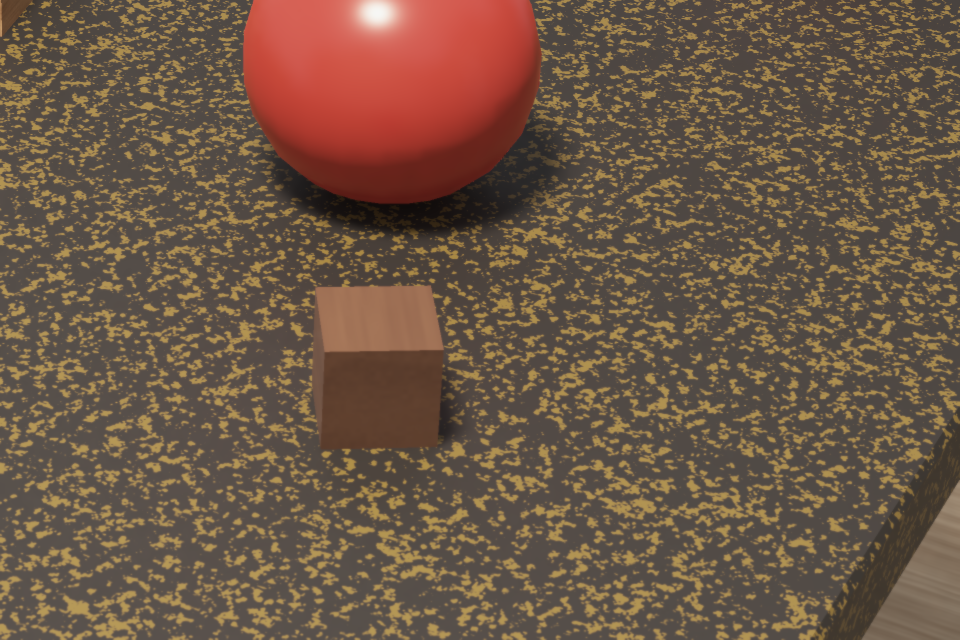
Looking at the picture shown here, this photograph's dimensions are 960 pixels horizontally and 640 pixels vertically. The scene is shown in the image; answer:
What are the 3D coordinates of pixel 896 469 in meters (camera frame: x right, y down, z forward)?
(0.105, 0.038, 0.744)

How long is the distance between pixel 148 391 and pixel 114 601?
3.38 inches

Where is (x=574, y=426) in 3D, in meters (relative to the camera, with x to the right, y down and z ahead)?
(0.024, 0.027, 0.751)

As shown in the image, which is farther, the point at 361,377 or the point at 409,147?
the point at 409,147

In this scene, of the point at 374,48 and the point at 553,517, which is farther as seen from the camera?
the point at 374,48

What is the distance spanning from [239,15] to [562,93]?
109mm

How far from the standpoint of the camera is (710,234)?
0.83 metres

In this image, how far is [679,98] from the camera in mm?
902

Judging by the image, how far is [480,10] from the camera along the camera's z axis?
79.8cm

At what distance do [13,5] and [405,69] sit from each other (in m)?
0.18

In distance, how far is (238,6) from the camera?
93.5 centimetres

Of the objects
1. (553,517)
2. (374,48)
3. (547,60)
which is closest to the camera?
(553,517)

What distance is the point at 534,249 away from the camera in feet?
2.70

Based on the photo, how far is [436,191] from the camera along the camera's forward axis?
0.82 m

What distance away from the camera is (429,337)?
72.8cm

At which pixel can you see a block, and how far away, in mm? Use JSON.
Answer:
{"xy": [376, 367], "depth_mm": 724}

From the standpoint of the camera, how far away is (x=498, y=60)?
0.80m

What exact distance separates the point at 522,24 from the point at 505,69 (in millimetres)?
16
